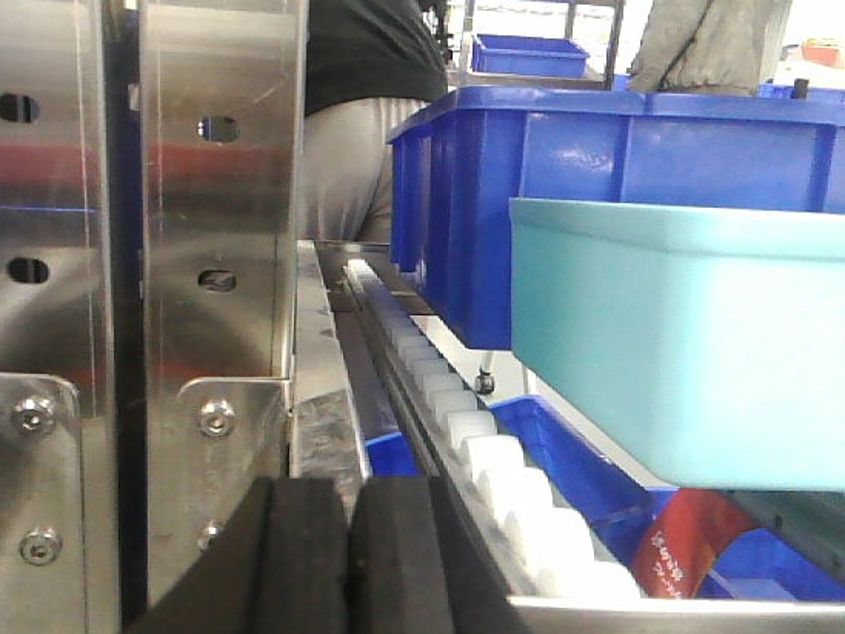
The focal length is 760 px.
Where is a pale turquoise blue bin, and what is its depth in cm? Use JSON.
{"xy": [685, 323], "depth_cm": 27.6}
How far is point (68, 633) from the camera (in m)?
0.290
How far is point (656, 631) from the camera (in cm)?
21.3
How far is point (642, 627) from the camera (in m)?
0.212
